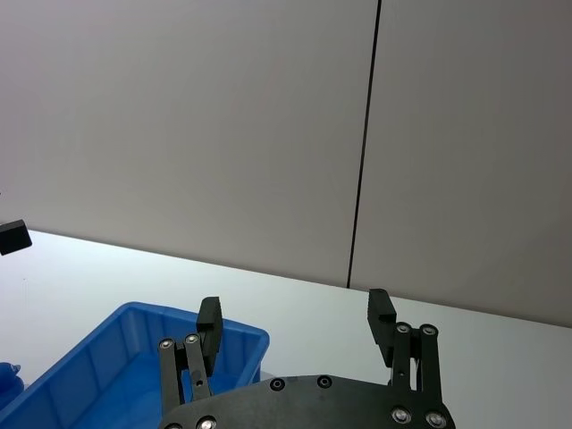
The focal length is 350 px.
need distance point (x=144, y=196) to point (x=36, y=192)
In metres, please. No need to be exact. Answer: Estimated: 0.25 m.
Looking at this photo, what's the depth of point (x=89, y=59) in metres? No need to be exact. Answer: 0.55 m or so.
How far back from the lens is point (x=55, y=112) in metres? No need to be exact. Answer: Point (x=55, y=112) sits about 0.60 m away.
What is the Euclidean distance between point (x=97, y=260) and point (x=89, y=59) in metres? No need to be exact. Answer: It's about 0.33 m.
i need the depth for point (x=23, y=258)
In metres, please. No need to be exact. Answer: 0.61 m, roughly.
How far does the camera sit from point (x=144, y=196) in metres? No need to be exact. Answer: The depth is 0.62 m.
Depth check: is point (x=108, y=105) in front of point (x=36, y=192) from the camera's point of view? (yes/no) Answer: Yes
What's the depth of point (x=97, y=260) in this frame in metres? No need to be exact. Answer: I'd say 0.62 m.
